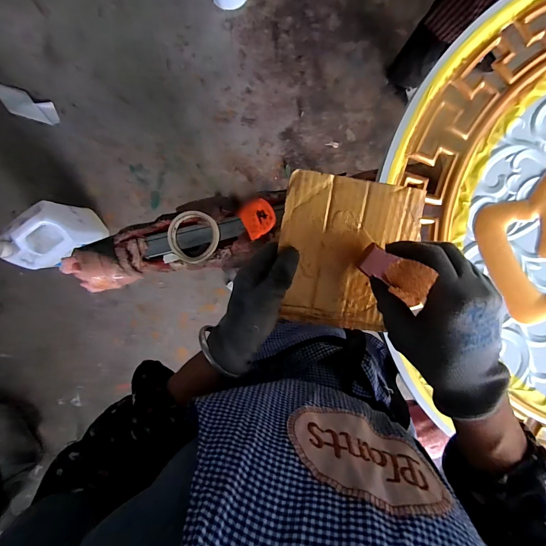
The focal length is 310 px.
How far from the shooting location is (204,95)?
53.78 inches

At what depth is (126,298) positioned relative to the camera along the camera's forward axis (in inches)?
54.30

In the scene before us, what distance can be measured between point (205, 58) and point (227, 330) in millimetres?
1467

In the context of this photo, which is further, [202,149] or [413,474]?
[202,149]

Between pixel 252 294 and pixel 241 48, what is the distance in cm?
144.4

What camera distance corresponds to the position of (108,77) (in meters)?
1.378

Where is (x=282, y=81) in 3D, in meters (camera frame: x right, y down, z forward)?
(0.039, -0.835, 1.337)

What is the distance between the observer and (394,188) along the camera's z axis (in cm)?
32.1

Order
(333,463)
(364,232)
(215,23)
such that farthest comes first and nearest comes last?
(215,23), (364,232), (333,463)

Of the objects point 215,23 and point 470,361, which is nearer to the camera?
point 470,361

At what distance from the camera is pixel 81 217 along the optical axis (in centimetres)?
114.9

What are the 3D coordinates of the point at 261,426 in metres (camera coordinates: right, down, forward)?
(-0.009, 0.114, 0.228)

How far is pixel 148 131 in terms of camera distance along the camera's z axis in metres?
1.372

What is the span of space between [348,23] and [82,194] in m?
1.369

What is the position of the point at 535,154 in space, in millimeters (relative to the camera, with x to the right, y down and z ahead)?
(391, -176, 456)

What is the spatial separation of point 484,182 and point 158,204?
1.182 metres

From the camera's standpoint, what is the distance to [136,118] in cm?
136.4

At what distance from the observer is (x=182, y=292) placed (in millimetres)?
1387

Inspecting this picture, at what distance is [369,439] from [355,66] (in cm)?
151.9

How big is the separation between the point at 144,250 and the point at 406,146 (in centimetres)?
47.6

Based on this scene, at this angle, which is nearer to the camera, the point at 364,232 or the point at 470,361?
the point at 470,361

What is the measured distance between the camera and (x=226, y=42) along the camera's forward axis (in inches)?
52.30

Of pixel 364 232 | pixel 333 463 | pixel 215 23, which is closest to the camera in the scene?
pixel 333 463
